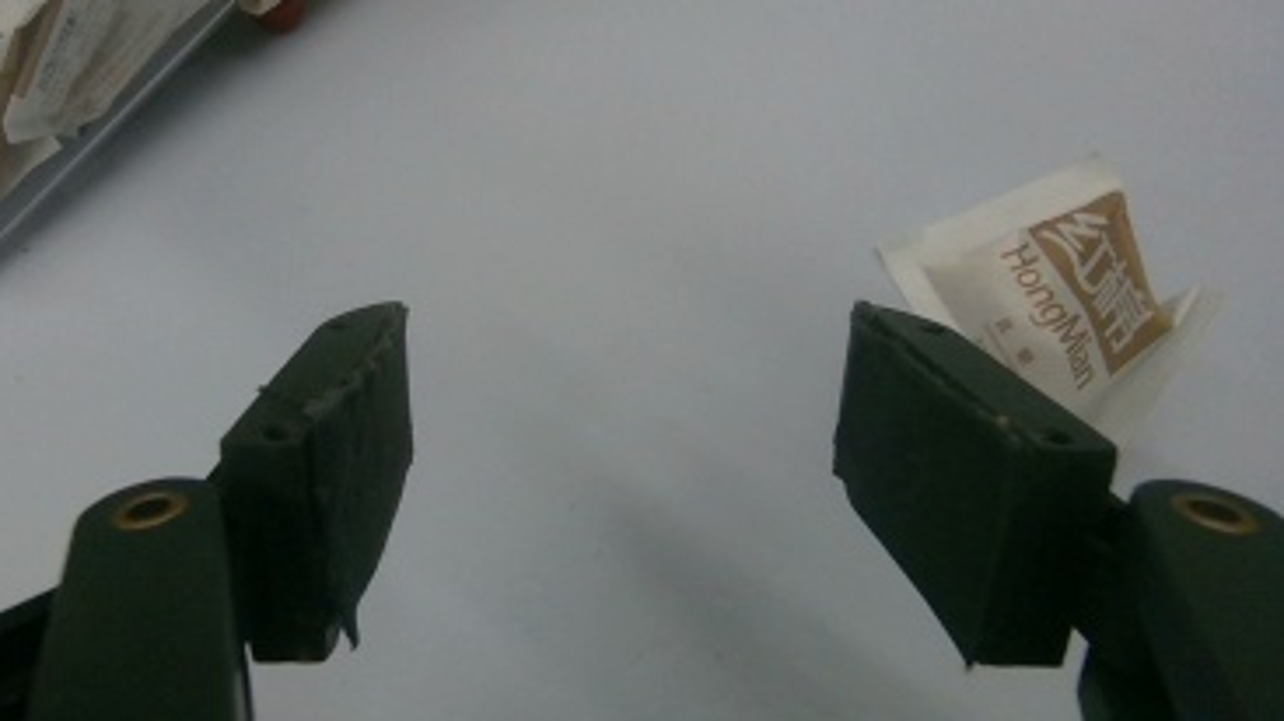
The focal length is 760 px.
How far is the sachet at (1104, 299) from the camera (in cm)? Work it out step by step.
Physical size ~ 5.2 cm
Opposite edges: (974, 211), (1183, 352)
Size in the image = sqrt((1183 - 974)**2 + (352 - 211)**2) = 252 px
Depth = focal length * physical size / size in the image = 760 * 5.2 / 252 = 15.7 cm
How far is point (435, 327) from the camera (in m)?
0.175
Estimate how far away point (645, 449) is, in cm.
15.6
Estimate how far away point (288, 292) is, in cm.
18.2
